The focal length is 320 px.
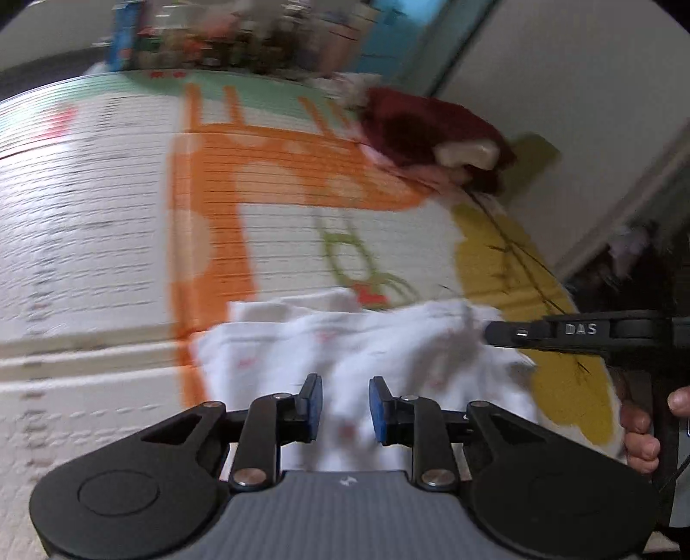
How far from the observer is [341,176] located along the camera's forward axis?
38.7cm

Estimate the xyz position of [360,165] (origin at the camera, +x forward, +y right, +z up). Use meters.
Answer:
(0.427, 0.020, 0.197)

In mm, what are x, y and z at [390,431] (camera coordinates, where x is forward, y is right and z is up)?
(94, 14, -40)

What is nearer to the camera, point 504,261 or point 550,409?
point 550,409

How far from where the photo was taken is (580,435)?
30.5 cm

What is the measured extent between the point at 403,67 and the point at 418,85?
17.5 cm

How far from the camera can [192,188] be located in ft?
0.914

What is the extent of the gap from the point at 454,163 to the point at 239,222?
34.1cm

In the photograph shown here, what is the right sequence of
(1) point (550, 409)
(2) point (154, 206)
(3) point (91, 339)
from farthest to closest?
(1) point (550, 409), (2) point (154, 206), (3) point (91, 339)

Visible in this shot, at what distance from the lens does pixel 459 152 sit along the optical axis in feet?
1.405

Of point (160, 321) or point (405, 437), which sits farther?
point (160, 321)

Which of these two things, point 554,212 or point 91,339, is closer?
point 91,339

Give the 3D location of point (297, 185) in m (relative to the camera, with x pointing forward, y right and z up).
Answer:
(0.342, -0.054, 0.134)

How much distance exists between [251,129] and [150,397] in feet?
1.246

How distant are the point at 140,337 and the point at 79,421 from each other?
74 mm

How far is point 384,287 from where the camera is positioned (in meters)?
0.305

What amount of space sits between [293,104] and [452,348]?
0.515 m

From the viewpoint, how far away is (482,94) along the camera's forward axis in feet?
4.637

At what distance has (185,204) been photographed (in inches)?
10.38

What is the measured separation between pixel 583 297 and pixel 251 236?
2.754m

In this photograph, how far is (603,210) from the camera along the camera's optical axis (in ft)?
4.100

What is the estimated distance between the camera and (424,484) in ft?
0.179

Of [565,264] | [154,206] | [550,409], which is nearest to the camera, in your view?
[154,206]
